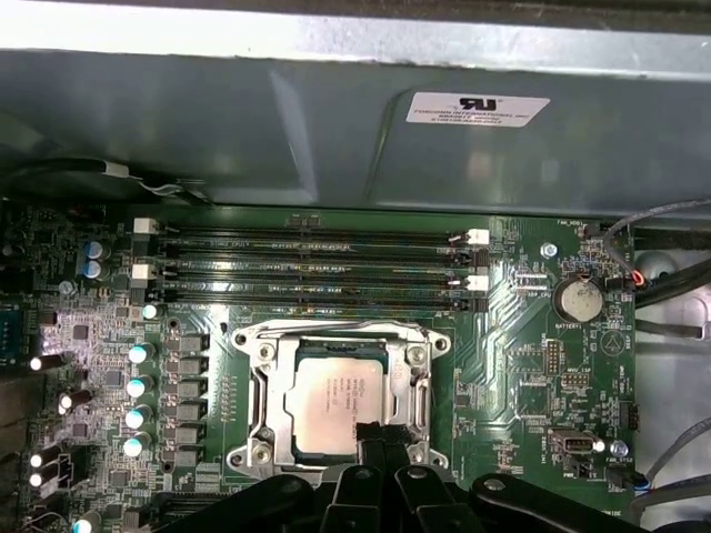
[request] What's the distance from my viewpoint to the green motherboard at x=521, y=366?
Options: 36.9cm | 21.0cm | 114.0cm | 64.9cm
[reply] 21.0cm
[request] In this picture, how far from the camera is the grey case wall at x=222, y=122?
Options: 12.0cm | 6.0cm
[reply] 12.0cm
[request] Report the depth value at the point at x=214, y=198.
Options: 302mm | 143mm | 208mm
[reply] 208mm
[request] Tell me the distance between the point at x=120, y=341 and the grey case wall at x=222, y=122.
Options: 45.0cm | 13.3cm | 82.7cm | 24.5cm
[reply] 13.3cm
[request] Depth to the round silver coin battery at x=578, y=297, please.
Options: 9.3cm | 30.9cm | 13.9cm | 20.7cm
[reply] 20.7cm
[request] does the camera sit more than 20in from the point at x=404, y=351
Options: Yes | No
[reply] No
